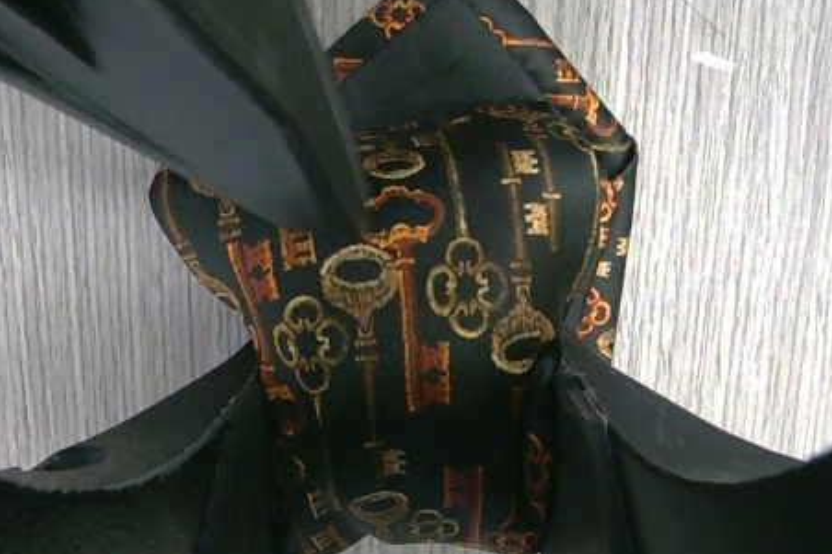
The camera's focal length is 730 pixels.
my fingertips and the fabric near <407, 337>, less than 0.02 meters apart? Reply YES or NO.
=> NO
